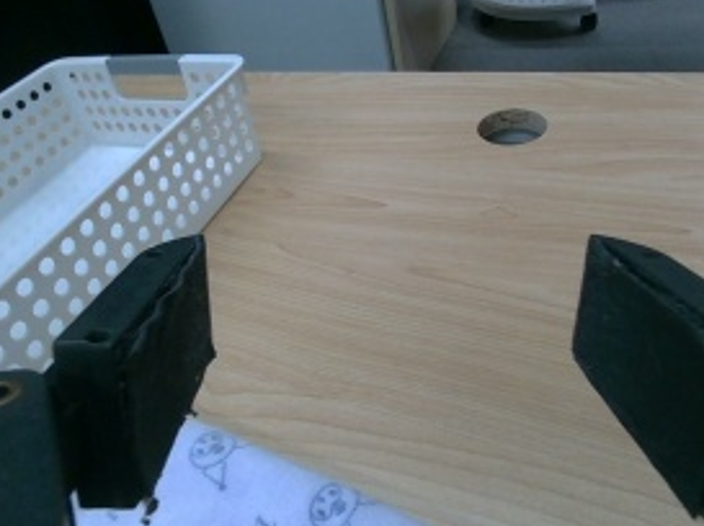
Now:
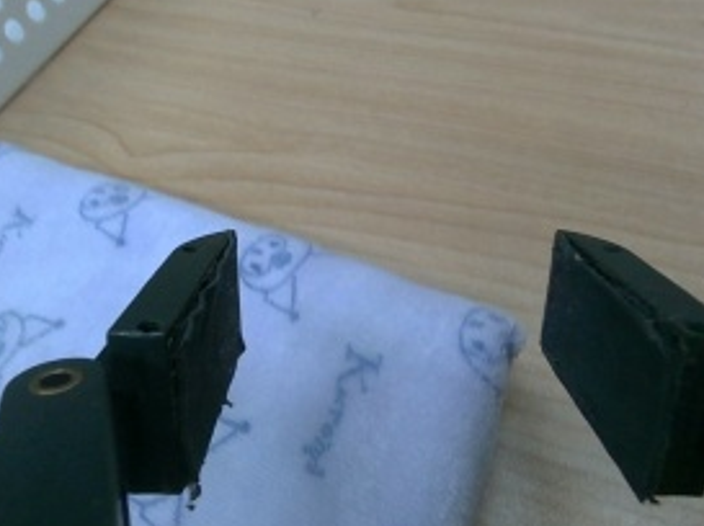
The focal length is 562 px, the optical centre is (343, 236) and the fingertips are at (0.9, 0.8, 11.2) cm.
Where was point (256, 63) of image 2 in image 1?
[305, 315]
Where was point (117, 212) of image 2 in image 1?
[218, 461]
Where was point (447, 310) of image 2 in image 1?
out of view
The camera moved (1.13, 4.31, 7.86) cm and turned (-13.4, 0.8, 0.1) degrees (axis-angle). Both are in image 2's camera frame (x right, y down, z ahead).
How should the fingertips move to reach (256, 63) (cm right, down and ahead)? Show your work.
Match in image 1: (305, 315)
Lens distortion: small
Without the rotation = (305, 315) rotated by (13.4, -0.8, -0.1) degrees = (297, 183)
Parallax in y = 183 − 63 = 120 px
Pixels from centre = 183 − 236 = -53 px
Depth = (focal length × move down − pixels from centre × move ahead) ÷ parallax = (562 × 4.31 − (-53) × 7.86) ÷ 120 = (2422.22 − (-416.58)) ÷ 120 = 2838.8 ÷ 120 = 23.7 cm
Right of the camera = (x − centre x) × depth ÷ focal length = (256 − 343) × 23.7 ÷ 562 = -3.7 cm
Down from the camera = (y − centre y) × depth ÷ focal length = (63 − 236) × 23.7 ÷ 562 = -7.3 cm
Offset = (right, down, depth) − fingertips = (-3.7, -7.3, 23.7) − (0.9, 0.8, 11.2) = (-4.6, -8.1, 12.5) cm
Between the fingers? no
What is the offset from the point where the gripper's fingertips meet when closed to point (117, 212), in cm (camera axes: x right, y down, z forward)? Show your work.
Match in image 1: (218, 461)
Lens distortion: small
Without the rotation = (218, 461) rotated by (13.4, -0.8, -0.1) degrees = (218, 320)
Parallax in y = 320 − 212 = 108 px
Pixels from centre = 320 − 236 = 84 px
Depth = (focal length × move down − pixels from centre × move ahead) ÷ parallax = (562 × 4.31 − 84 × 7.86) ÷ 108 = (2422.22 − 660.24) ÷ 108 = 1761.98 ÷ 108 = 16.3 cm
Right of the camera = (x − centre x) × depth ÷ focal length = (117 − 343) × 16.3 ÷ 562 = -6.6 cm
Down from the camera = (y − centre y) × depth ÷ focal length = (212 − 236) × 16.3 ÷ 562 = -0.7 cm
Offset = (right, down, depth) − fingertips = (-6.6, -0.7, 16.3) − (0.9, 0.8, 11.2) = (-7.5, -1.5, 5.1) cm
Between the fingers? no
